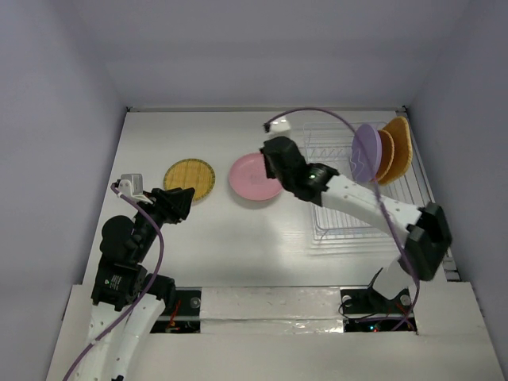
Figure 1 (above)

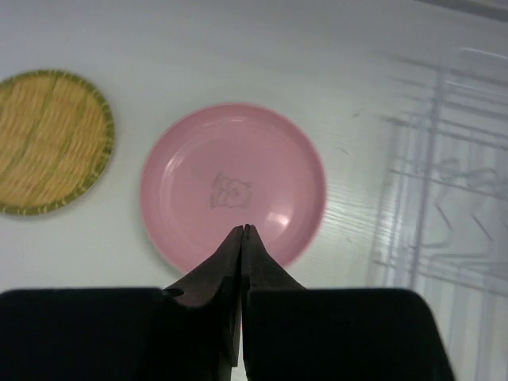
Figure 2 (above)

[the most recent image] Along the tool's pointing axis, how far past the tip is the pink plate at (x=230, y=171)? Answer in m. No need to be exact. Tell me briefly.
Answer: 0.17m.
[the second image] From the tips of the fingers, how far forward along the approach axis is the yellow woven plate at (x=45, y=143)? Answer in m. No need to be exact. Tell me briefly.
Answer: I'd say 0.20m.
